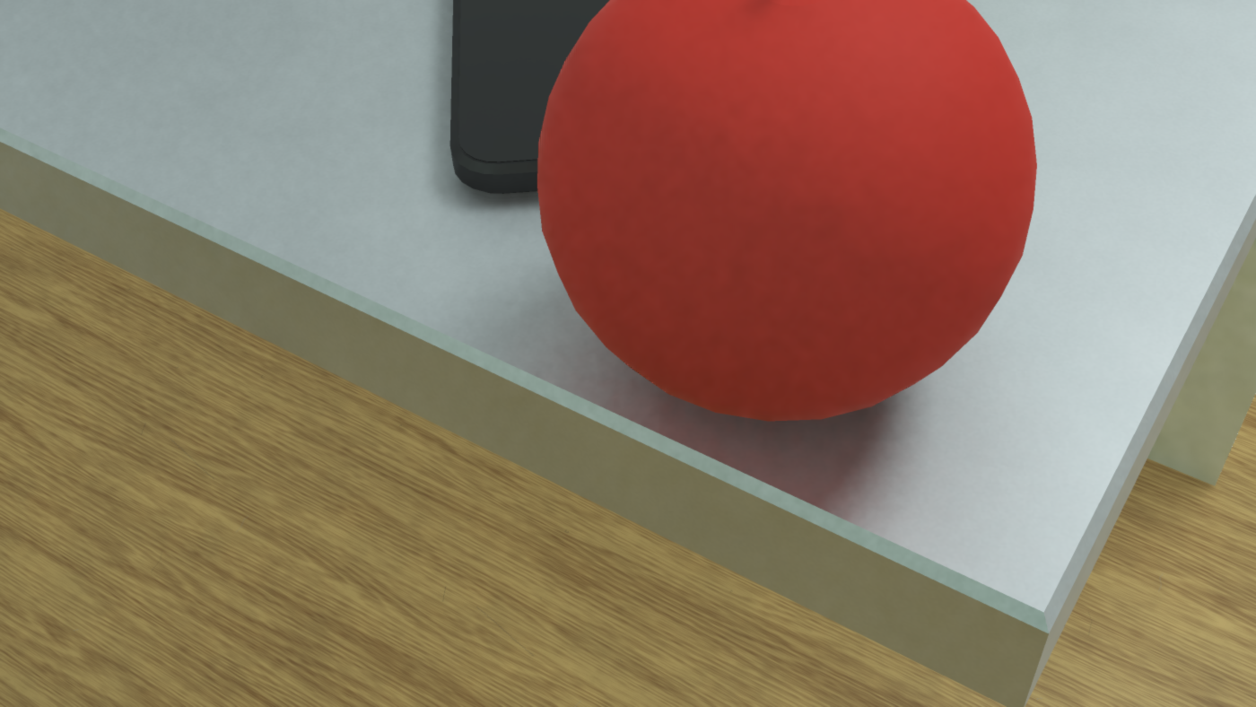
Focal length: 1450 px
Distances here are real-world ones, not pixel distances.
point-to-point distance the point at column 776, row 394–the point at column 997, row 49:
6.4 cm
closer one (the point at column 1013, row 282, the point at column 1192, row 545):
the point at column 1013, row 282
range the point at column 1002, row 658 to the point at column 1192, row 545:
120.2 cm
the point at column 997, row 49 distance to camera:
22.7 cm
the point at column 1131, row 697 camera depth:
124.3 cm
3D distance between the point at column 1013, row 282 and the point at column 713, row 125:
9.8 cm
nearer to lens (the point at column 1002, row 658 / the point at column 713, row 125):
the point at column 713, row 125
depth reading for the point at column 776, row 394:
22.7 cm
